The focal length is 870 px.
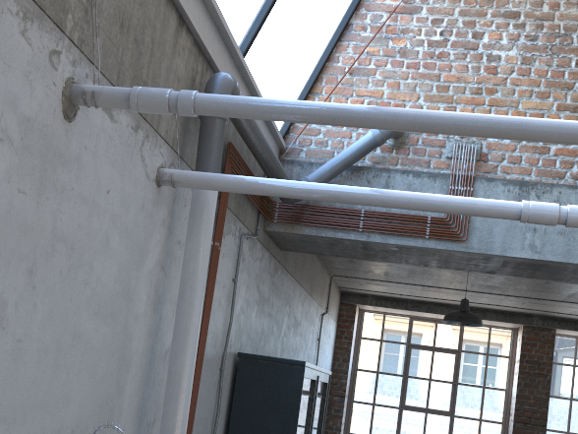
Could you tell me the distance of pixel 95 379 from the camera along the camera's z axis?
13.3 feet

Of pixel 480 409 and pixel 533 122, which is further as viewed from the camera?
pixel 480 409

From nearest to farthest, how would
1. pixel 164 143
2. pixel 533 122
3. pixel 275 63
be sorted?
pixel 533 122
pixel 164 143
pixel 275 63

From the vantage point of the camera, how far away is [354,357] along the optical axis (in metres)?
16.4

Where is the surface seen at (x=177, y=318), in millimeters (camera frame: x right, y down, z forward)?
(-616, 559, 4764)

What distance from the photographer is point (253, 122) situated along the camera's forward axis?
18.9 feet

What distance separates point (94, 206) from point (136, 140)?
1.87 feet

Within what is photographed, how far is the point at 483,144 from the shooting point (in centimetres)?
784

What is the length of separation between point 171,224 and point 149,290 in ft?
1.52

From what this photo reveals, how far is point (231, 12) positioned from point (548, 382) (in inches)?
450

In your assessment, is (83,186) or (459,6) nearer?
(83,186)

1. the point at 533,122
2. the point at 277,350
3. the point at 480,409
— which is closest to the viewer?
the point at 533,122

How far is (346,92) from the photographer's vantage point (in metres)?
8.11

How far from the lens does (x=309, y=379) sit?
767cm

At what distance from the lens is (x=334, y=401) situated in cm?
1563

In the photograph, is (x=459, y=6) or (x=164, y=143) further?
(x=459, y=6)

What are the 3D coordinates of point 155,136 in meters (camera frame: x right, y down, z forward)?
(-0.70, -0.42, 4.59)

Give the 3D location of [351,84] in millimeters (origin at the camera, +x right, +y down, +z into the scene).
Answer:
(567, -1213, 8124)

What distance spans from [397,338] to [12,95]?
14074 mm

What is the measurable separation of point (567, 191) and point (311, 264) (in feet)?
14.5

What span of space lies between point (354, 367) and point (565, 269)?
9.06m

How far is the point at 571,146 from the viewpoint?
25.4 ft

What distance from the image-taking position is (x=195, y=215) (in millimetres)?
4859
